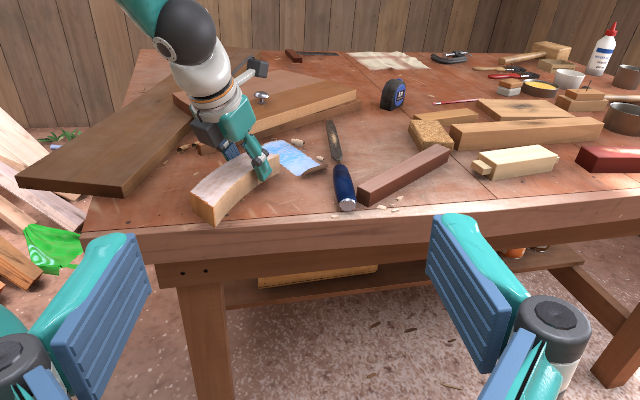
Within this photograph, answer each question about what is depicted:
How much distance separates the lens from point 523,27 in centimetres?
280.4

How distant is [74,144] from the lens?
669 millimetres

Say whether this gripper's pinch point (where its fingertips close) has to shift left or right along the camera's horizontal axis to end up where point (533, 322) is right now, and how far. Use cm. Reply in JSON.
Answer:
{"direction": "right", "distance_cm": 5.9}

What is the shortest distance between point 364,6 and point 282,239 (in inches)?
105.42

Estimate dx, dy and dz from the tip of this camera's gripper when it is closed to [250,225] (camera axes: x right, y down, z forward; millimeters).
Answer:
(-86, 18, 413)

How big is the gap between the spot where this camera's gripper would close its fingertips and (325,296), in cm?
116.4

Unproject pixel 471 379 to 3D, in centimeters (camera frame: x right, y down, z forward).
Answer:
(51.7, 61.3, 134.4)

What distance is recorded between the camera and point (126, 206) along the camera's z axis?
0.567 meters

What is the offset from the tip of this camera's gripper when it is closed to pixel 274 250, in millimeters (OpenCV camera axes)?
(-57, 57, 445)

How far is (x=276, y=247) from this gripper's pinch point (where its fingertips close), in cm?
44.9

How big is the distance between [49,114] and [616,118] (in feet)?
10.414

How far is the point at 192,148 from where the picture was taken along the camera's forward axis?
73.1 cm

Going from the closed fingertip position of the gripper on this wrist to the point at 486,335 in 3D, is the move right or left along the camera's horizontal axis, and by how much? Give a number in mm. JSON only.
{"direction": "right", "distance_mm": 52}

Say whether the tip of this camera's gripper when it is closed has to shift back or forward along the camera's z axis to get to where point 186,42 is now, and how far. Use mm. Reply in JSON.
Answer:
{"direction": "forward", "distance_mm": 288}

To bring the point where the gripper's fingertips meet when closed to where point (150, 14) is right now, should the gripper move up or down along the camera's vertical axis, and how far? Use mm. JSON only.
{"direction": "up", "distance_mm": 209}

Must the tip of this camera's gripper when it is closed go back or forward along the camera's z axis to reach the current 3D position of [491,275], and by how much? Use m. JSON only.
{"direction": "back", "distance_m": 0.032}

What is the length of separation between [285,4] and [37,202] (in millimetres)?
1925

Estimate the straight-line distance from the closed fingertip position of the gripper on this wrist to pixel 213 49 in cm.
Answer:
40.8

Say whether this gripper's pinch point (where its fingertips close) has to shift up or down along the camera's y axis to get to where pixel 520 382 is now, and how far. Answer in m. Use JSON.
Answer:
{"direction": "down", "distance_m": 0.018}

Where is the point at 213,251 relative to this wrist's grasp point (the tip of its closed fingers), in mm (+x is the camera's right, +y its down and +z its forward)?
(-140, 55, 423)
